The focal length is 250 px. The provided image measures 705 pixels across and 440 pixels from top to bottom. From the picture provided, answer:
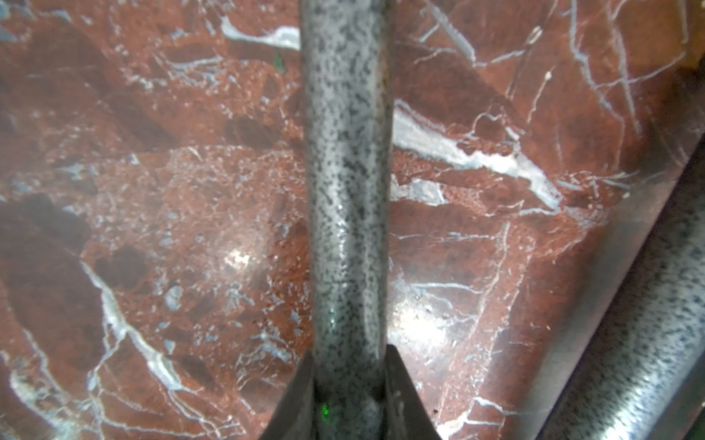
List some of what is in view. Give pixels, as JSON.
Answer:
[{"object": "shaft", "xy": [347, 189]}]

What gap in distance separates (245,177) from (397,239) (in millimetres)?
56

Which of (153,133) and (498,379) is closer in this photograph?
(153,133)

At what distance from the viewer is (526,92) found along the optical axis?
8.4cm

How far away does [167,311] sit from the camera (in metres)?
0.088

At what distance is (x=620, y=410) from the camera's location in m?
0.082

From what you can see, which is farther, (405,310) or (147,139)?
(405,310)

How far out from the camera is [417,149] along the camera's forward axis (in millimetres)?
84

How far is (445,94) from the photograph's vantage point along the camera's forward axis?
0.081m

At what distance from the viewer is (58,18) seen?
6.8 cm

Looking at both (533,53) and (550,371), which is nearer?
(533,53)

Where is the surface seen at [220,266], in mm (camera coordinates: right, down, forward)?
(-46, 15, 87)

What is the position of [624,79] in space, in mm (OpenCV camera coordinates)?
(95, -46, 86)

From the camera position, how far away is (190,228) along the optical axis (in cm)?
8.3

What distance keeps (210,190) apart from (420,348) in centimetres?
9.7

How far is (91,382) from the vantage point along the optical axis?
92mm

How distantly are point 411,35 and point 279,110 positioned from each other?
46 mm

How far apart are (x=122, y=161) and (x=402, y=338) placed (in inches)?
4.45
